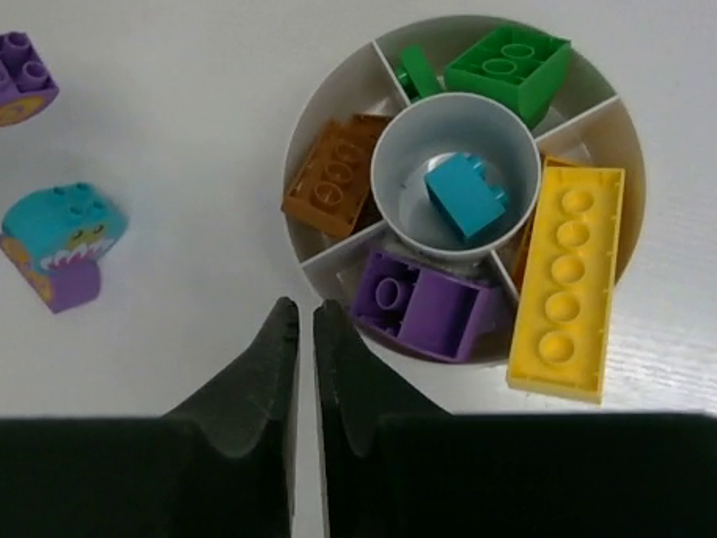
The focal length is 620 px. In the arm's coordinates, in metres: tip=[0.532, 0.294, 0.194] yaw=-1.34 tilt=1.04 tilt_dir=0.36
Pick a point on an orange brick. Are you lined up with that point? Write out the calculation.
Orange brick: pixel (338, 170)
Going straight down, the gripper lands at: (386, 317)
Offset right in the picture ≈ -0.008 m
Offset up in the picture ≈ 0.061 m
Picture right, in the arm's axes = (cos(yaw), sin(yaw)) = (cos(-1.34), sin(-1.34)) = (0.229, -0.973)
Picture up, in the arm's axes = (-sin(yaw), cos(yaw)) = (0.973, 0.229)
Move = offset right × picture right + offset up × picture up = -0.008 × (0.229, -0.973) + 0.061 × (0.973, 0.229) = (0.058, 0.022) m
Goal = tip + move = (0.532, 0.294) + (0.058, 0.022) = (0.590, 0.316) m
Distance to move = √(0.058² + 0.022²) = 0.062 m
Lined up (within 0.02 m)? 0.062 ≥ 0.02, so no
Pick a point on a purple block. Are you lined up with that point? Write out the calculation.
Purple block: pixel (425, 304)
Going straight down, the gripper lands at: (386, 317)
Offset right in the picture ≈ 0.026 m
Offset up in the picture ≈ 0.003 m
Picture right, in the arm's axes = (cos(yaw), sin(yaw)) = (cos(-1.34), sin(-1.34)) = (0.229, -0.973)
Picture up, in the arm's axes = (-sin(yaw), cos(yaw)) = (0.973, 0.229)
Move = offset right × picture right + offset up × picture up = 0.026 × (0.229, -0.973) + 0.003 × (0.973, 0.229) = (0.009, -0.025) m
Goal = tip + move = (0.532, 0.294) + (0.009, -0.025) = (0.541, 0.269) m
Distance to move = √(0.009² + (-0.025)²) = 0.027 m
Lined up (within 0.02 m)? 0.027 ≥ 0.02, so no
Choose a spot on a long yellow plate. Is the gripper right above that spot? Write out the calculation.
Long yellow plate: pixel (569, 280)
Going straight down, the gripper lands at: (386, 317)
Offset right in the picture ≈ 0.080 m
Offset up in the picture ≈ 0.011 m
Picture right, in the arm's axes = (cos(yaw), sin(yaw)) = (cos(-1.34), sin(-1.34)) = (0.229, -0.973)
Picture up, in the arm's axes = (-sin(yaw), cos(yaw)) = (0.973, 0.229)
Move = offset right × picture right + offset up × picture up = 0.080 × (0.229, -0.973) + 0.011 × (0.973, 0.229) = (0.029, -0.075) m
Goal = tip + move = (0.532, 0.294) + (0.029, -0.075) = (0.561, 0.219) m
Distance to move = √(0.029² + (-0.075)²) = 0.080 m
Lined up (within 0.02 m)? 0.080 ≥ 0.02, so no
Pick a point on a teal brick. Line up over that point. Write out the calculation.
Teal brick: pixel (464, 192)
Going straight down, the gripper lands at: (386, 317)
Offset right in the picture ≈ 0.043 m
Offset up in the picture ≈ 0.049 m
Picture right, in the arm's axes = (cos(yaw), sin(yaw)) = (cos(-1.34), sin(-1.34)) = (0.229, -0.973)
Picture up, in the arm's axes = (-sin(yaw), cos(yaw)) = (0.973, 0.229)
Move = offset right × picture right + offset up × picture up = 0.043 × (0.229, -0.973) + 0.049 × (0.973, 0.229) = (0.058, -0.031) m
Goal = tip + move = (0.532, 0.294) + (0.058, -0.031) = (0.590, 0.263) m
Distance to move = √(0.058² + (-0.031)²) = 0.066 m
Lined up before the move (within 0.02 m)? 0.066 ≥ 0.02, so no
